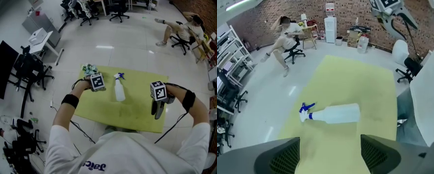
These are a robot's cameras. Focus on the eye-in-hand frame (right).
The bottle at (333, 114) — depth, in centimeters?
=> 29.5 centimeters
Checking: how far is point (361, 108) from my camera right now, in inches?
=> 13.9 inches
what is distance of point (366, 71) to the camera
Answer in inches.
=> 20.4 inches
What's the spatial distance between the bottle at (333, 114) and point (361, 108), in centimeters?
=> 17.0 centimeters
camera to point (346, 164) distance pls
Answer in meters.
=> 0.204 meters
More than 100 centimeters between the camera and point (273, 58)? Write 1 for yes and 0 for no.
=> 1
